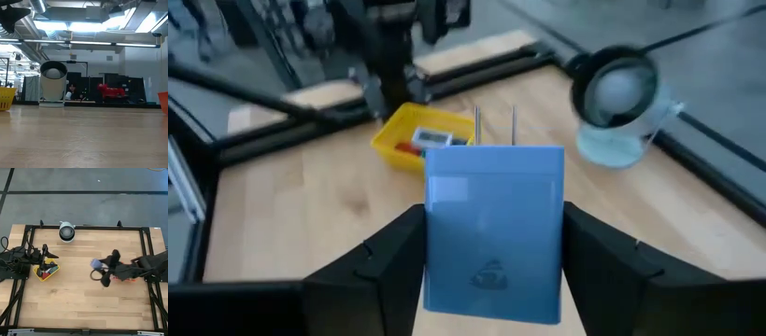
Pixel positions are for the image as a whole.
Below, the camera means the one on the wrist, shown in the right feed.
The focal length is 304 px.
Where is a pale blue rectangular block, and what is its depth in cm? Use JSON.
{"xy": [494, 229], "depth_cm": 9.1}
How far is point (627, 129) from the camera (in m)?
0.412
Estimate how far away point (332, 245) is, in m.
0.435
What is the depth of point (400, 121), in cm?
53.8
